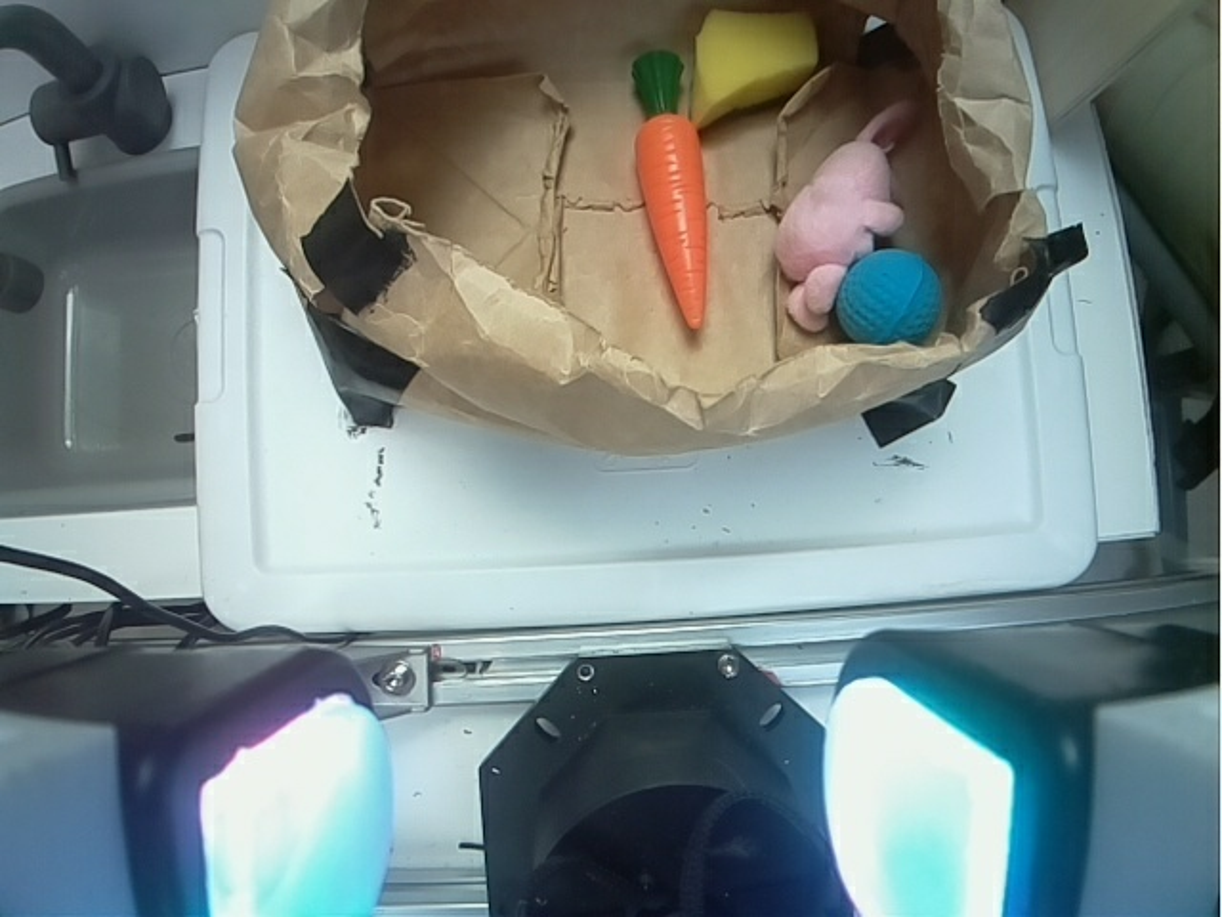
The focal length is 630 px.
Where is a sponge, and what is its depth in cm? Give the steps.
Position in the image: (749, 58)
Endpoints: (693, 68), (811, 74)
Size in the image = √((811 − 693)² + (74 − 68)²) = 118 px
True size ≈ 5.2 cm
Depth = focal length × true size / size in the image = 630 × 5.2 / 118 = 27.8 cm
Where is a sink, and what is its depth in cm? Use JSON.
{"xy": [96, 365], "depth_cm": 29.1}
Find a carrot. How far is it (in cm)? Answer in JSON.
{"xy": [673, 188], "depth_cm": 26.7}
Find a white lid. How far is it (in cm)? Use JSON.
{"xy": [669, 518], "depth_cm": 27.7}
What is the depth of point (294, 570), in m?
0.279
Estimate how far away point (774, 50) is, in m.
0.262
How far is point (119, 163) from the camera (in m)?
0.296
